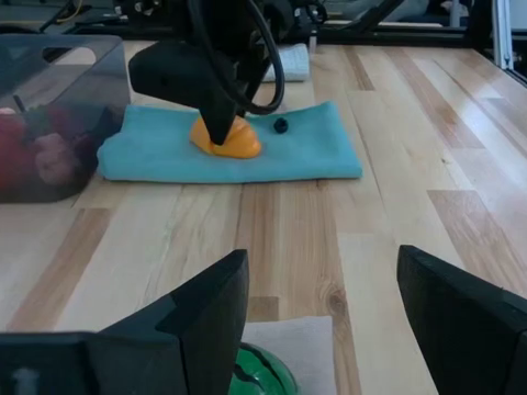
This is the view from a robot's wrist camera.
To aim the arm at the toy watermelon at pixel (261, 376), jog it two centimetres to the left and four centimetres down.
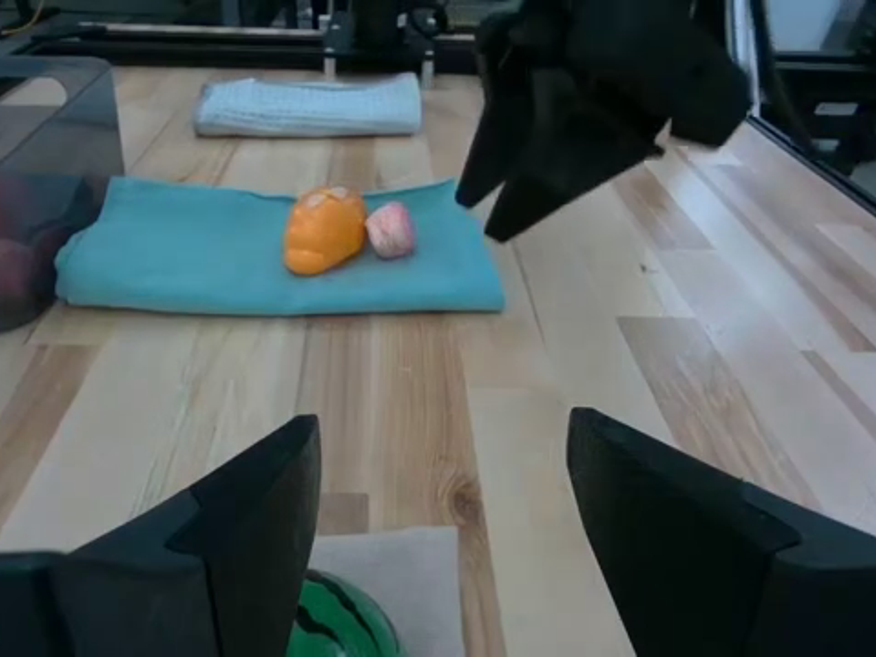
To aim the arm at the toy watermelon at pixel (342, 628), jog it two centimetres to the left and four centimetres down.
